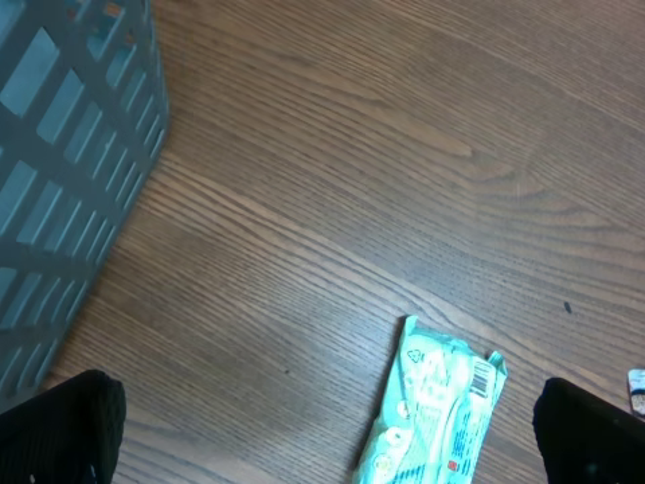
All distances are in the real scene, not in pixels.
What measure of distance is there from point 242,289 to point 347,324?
80 millimetres

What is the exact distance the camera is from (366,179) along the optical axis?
339 millimetres

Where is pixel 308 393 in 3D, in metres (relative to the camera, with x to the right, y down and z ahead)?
(-0.010, 0.106, 0.305)

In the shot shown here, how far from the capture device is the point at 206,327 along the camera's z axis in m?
0.31

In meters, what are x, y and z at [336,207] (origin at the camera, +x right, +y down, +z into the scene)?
(0.011, -0.026, 0.332)

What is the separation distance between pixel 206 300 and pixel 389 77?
0.750 feet

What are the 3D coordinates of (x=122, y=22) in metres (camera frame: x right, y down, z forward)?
(-0.081, -0.089, 0.176)

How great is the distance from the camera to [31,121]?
0.474 feet

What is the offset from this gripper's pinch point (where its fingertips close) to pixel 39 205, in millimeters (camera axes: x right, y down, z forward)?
(-111, -49, 77)

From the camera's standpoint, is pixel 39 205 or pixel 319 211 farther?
pixel 319 211

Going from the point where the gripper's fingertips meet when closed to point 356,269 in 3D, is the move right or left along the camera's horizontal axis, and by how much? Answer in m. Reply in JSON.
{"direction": "right", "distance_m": 0.026}

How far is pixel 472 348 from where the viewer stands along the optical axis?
1.059ft

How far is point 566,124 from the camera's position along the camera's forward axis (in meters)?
0.37

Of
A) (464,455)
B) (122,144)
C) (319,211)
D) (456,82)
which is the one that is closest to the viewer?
(122,144)

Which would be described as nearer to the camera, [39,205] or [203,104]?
[39,205]

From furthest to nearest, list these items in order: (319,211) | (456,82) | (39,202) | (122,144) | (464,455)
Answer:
(456,82), (319,211), (464,455), (122,144), (39,202)

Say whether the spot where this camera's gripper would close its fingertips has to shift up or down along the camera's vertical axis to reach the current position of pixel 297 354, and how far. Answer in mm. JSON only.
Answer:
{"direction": "down", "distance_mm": 45}

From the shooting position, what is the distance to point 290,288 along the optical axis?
0.32 metres

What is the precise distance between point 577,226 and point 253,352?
0.27 meters

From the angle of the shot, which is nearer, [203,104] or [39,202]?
[39,202]

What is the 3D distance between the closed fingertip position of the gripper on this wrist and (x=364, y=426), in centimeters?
23.2

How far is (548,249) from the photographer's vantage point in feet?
1.13

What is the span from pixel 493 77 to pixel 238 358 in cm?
30.8

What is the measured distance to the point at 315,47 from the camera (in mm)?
356

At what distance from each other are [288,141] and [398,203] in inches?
3.84

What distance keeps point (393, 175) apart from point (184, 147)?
0.16 meters

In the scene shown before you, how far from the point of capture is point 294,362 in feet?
1.01
